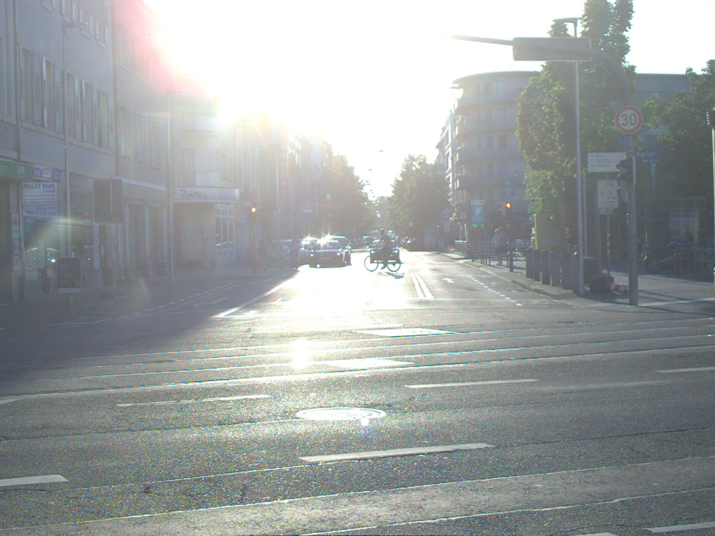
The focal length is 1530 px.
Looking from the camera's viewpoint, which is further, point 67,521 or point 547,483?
point 547,483

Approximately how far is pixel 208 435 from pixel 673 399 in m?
4.49

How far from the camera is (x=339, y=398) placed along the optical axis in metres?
14.3

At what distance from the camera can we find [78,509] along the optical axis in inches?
349

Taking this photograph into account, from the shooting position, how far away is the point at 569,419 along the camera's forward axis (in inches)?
499

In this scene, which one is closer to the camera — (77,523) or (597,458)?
(77,523)

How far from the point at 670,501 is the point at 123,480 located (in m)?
3.50

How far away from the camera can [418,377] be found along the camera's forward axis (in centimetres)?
1611

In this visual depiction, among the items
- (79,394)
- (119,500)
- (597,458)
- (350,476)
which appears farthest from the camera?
(79,394)

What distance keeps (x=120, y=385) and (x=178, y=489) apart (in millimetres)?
6800

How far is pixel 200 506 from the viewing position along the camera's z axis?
29.3 ft

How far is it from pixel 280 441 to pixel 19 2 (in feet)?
104

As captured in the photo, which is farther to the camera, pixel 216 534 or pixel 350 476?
pixel 350 476

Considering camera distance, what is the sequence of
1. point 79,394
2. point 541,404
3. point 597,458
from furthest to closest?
point 79,394, point 541,404, point 597,458

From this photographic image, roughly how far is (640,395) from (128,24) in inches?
1819

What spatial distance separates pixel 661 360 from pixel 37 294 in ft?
88.6

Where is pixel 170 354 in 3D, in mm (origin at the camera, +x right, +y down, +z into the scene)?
(-2485, 1140, 20344)

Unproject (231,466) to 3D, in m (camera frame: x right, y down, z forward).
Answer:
(-0.85, 1.33, 10.29)

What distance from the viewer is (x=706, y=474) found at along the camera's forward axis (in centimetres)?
980

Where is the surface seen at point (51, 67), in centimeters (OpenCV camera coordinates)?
(-882, -573, 4401)

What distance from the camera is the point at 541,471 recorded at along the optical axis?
10038mm

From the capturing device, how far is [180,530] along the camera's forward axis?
8243 mm

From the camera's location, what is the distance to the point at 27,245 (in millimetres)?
41102
